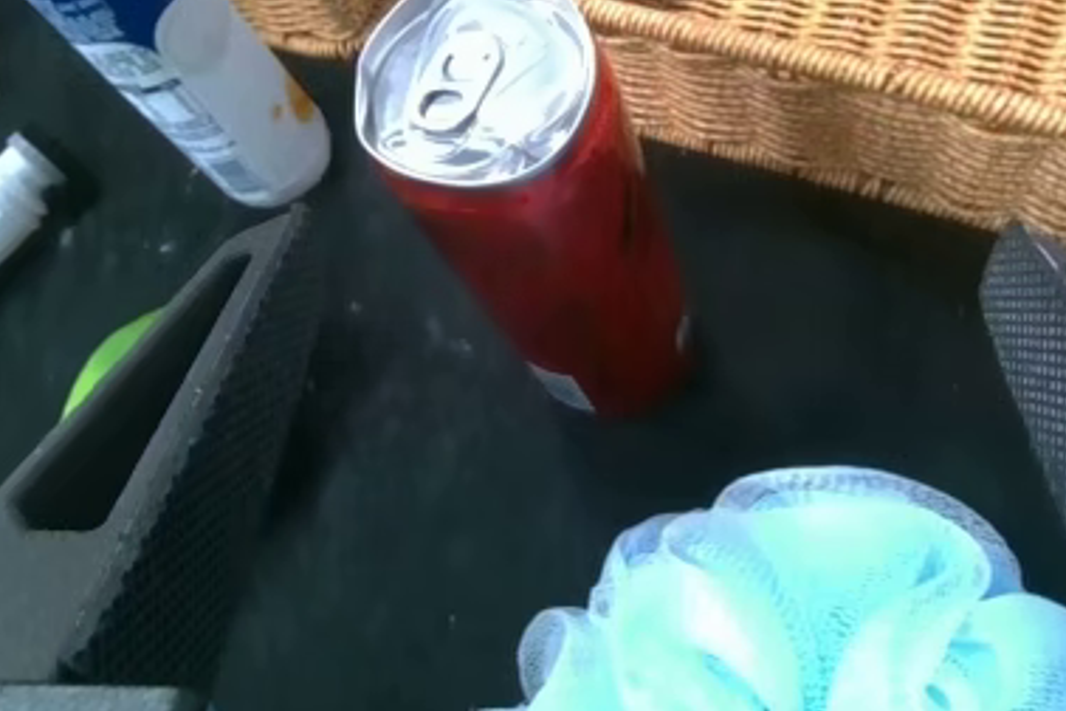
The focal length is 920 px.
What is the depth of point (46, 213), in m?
0.40
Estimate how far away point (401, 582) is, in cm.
28.9
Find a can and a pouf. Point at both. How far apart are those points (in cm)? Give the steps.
Can: pixel (520, 170), depth ≈ 17.8 cm
Pouf: pixel (819, 650), depth ≈ 16.8 cm
Offset across the image ≈ 10.5 cm
Depth offset = 17.8 - 16.8 = 1.0 cm
Total distance = √(offset across the image² + depth offset²) = √(10.5² + 1.0²) = 10.5 cm
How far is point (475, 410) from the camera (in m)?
0.31
